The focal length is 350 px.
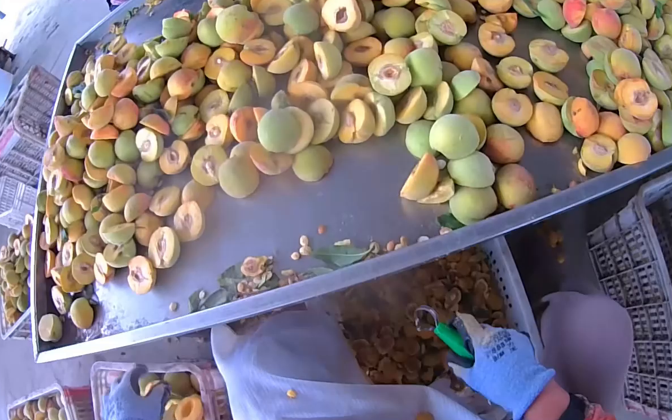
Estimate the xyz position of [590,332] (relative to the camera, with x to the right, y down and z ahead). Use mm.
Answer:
(337, 148, 342)

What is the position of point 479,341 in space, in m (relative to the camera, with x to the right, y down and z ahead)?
(0.152, 0.133, 0.321)

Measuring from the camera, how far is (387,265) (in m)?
0.389

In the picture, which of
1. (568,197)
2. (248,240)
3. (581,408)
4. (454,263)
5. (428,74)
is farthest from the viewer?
(454,263)

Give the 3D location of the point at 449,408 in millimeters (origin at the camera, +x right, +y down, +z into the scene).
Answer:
(161, 267, 401)

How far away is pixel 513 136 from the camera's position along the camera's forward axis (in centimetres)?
41.6

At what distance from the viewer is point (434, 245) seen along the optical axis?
1.248 ft

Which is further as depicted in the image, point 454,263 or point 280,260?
point 454,263

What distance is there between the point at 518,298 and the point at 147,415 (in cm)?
55.6

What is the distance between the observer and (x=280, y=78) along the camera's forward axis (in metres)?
0.567

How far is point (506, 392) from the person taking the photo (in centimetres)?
27.8

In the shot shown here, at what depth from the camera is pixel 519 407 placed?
0.259m

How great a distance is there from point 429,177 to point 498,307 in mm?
351

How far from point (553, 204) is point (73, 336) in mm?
887

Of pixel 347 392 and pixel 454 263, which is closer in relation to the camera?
pixel 347 392

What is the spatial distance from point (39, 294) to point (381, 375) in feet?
2.570

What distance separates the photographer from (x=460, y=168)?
0.409 meters

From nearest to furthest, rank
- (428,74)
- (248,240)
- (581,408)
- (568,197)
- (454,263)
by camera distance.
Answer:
(581,408) → (568,197) → (428,74) → (248,240) → (454,263)

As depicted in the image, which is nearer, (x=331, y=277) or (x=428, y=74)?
(x=331, y=277)

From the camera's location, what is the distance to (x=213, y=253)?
0.515 m

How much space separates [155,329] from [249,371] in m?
0.169

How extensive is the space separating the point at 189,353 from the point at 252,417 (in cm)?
62.6

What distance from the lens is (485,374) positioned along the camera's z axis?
300mm
